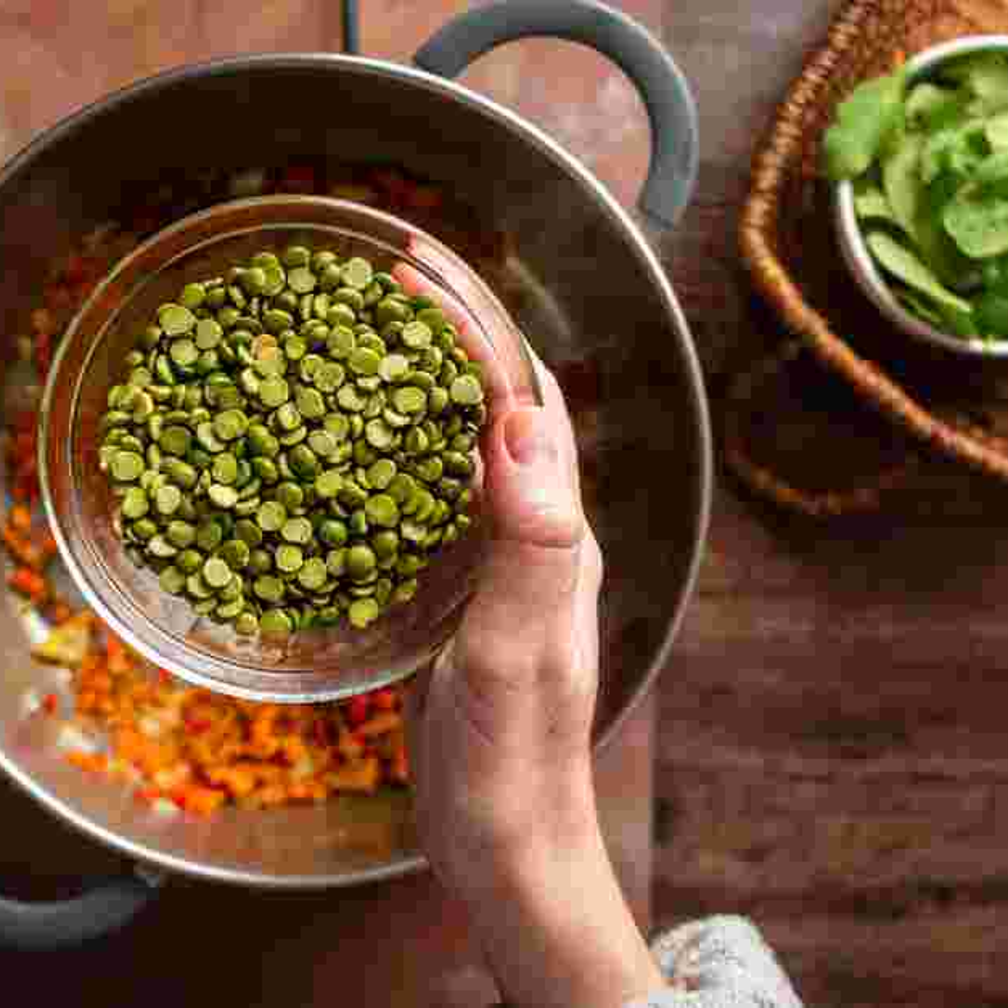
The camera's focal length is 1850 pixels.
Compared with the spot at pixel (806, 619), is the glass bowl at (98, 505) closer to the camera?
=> yes
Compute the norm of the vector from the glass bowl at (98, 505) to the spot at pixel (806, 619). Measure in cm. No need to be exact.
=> 22 centimetres
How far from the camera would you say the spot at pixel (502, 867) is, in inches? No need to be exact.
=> 18 inches
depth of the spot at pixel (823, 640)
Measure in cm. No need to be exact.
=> 54 centimetres
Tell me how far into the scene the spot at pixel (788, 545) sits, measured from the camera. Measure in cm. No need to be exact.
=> 54 centimetres
